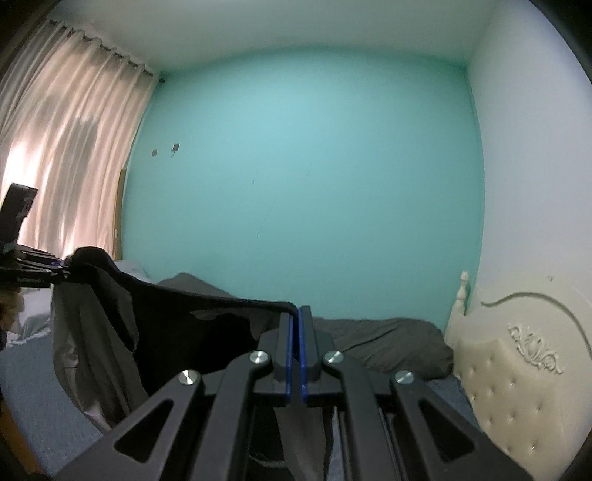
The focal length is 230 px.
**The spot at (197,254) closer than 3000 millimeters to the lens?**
Yes

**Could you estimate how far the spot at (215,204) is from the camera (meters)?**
I'd estimate 1.462 meters.

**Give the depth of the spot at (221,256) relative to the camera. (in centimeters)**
The depth is 145.7 centimeters.

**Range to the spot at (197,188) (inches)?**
Around 58.9 inches.

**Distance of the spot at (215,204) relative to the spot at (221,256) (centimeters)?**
Around 35.4 centimeters.

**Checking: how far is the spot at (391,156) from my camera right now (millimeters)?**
Depth: 1186 millimeters.

